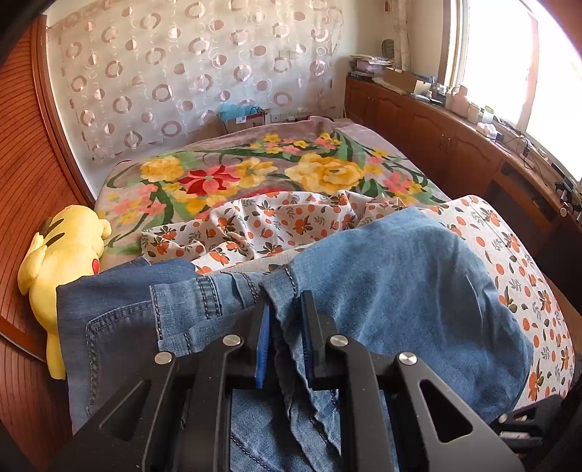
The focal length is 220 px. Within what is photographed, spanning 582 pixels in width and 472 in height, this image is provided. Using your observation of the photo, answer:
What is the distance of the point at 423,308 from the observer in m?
0.140

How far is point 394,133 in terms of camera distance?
1.404m

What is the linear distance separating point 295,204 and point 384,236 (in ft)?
1.560

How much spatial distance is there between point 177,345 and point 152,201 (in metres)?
0.701

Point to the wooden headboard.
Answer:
(22, 163)

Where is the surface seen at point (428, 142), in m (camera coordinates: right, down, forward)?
(0.943, -0.677, 1.166)

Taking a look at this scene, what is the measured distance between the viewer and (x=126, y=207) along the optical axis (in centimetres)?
61.7

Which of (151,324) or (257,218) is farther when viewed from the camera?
(257,218)

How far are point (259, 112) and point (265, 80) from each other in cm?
29.7

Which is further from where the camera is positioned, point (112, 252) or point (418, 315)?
point (112, 252)

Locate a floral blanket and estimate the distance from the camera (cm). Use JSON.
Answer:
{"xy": [255, 171], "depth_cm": 80.5}

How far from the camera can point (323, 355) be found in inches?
2.81

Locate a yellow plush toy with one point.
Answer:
(62, 261)

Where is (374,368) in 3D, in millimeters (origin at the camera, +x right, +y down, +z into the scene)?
(31, 43, 66)

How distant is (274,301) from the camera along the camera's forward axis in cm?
11.2

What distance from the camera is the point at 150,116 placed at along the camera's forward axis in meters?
1.239

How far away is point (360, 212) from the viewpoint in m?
0.593

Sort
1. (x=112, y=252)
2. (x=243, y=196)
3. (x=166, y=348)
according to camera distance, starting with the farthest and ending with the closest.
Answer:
(x=243, y=196), (x=112, y=252), (x=166, y=348)

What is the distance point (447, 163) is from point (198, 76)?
179.3 centimetres

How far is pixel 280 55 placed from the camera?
4.141ft
